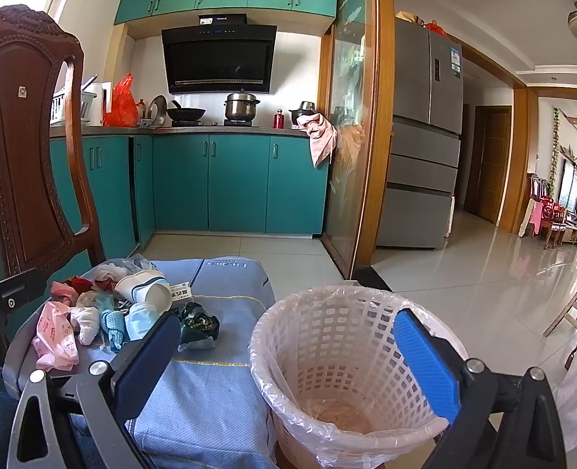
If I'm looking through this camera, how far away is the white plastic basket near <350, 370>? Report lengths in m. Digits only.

0.42

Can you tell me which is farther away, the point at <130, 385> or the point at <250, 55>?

point at <250, 55>

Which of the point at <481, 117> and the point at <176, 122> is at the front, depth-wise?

point at <176, 122>

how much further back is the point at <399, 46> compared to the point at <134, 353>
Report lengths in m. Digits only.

1.29

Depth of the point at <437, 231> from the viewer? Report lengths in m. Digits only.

1.89

